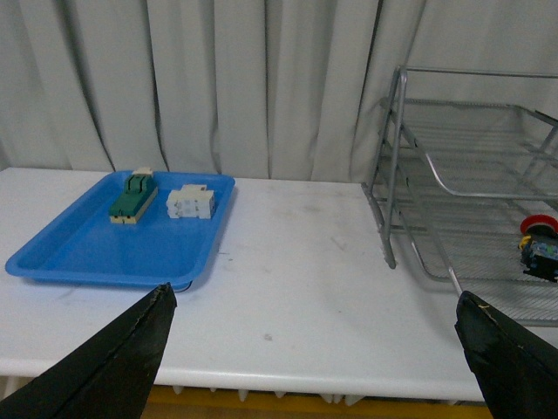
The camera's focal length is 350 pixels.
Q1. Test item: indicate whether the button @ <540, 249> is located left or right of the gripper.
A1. Right

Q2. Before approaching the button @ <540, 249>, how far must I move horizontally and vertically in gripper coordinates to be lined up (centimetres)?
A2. 27.1 cm right, then 14.6 cm down

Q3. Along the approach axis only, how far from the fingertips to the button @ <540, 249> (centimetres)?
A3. 22.1 cm

